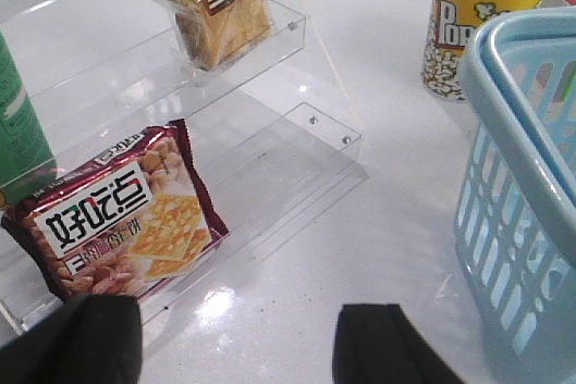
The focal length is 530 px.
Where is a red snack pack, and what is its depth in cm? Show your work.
Location: (126, 224)
Opposite edges: (41, 271), (201, 180)
Size in the image = √((201 - 41)² + (271 - 180)²) = 184 px
True size ≈ 13.7 cm
Distance = focal length · true size / size in the image = 530 · 13.7 / 184 = 39.5 cm
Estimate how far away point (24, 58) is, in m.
0.699
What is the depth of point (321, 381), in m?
0.394
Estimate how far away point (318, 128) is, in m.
0.577
